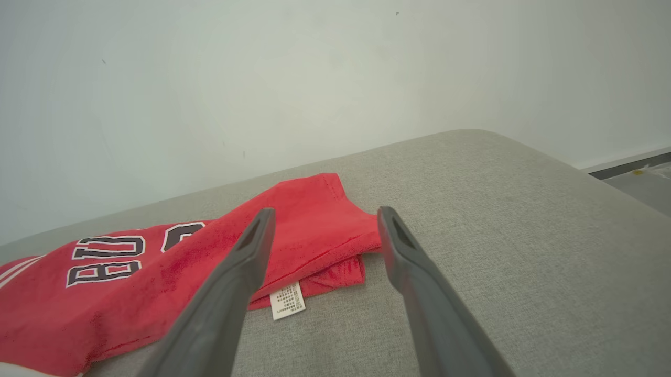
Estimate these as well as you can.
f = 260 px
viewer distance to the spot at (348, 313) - 20.0 centimeters
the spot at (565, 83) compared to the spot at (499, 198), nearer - the spot at (499, 198)
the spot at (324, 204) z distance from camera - 28.7 centimeters
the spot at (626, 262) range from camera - 19.3 centimeters
